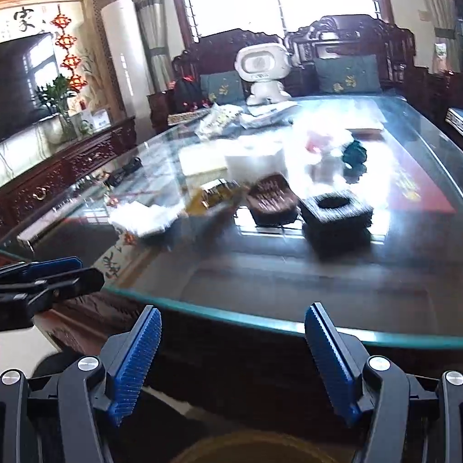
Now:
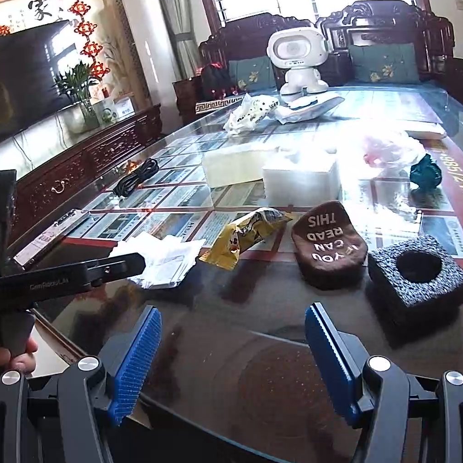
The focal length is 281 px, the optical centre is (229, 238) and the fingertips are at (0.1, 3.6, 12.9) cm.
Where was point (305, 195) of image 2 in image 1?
[257, 174]
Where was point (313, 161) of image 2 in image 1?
[264, 149]
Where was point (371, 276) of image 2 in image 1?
[302, 216]
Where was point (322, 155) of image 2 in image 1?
[271, 144]
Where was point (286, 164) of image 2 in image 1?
[243, 151]
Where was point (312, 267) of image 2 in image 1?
[259, 212]
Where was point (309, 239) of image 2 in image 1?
[258, 197]
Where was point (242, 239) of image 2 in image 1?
[210, 198]
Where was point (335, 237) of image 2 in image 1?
[277, 196]
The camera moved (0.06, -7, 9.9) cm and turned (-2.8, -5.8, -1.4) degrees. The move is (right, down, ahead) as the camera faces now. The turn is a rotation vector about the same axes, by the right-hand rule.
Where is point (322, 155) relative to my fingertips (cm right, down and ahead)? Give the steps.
In image 1: (271, 144)
Lens distortion: small
Without the rotation = (271, 144) rotated by (2.8, 5.8, 1.4) degrees = (304, 128)
Parallax in y = 128 − 155 = -27 px
Pixels from centre = 128 − 238 = -110 px
Depth = (focal length × move down − pixels from centre × move ahead) ÷ parallax = (281 × (-7) − (-110) × 9.9) ÷ (-27) = (-1967 − (-1089)) ÷ (-27) = -878 ÷ (-27) = 32.5 cm
Right of the camera ≈ 11.5 cm
Down from the camera ≈ -10.4 cm
From the fingertips = (right, down, depth) − fingertips = (11.5, -10.4, 32.5) − (0.1, 3.6, 12.9) = (11.4, -14.0, 19.6) cm
Between the fingers? no
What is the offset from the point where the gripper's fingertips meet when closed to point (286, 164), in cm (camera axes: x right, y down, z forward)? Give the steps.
In image 1: (243, 151)
Lens distortion: small
Without the rotation = (243, 151) rotated by (2.8, 5.8, 1.4) degrees = (275, 135)
Parallax in y = 135 − 164 = -29 px
Pixels from centre = 135 − 238 = -103 px
Depth = (focal length × move down − pixels from centre × move ahead) ÷ parallax = (281 × (-7) − (-103) × 9.9) ÷ (-29) = (-1967 − (-1019.7)) ÷ (-29) = -947.3 ÷ (-29) = 32.7 cm
Right of the camera ≈ 6.9 cm
Down from the camera ≈ -9.0 cm
From the fingertips = (right, down, depth) − fingertips = (6.9, -9.0, 32.7) − (0.1, 3.6, 12.9) = (6.8, -12.6, 19.8) cm
Between the fingers? no
